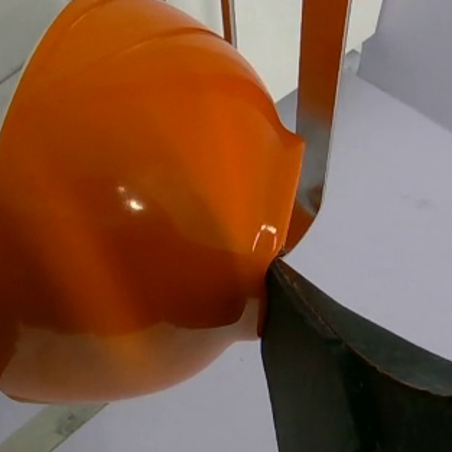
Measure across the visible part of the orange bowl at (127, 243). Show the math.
Actual size ~ 9.2 cm
Edges: (77, 402), (193, 20)
Size in pixels = sqrt((193 - 77)**2 + (402 - 20)**2) = 399 px
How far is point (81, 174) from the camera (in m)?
0.109
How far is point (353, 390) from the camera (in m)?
0.074
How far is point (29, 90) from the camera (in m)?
0.110
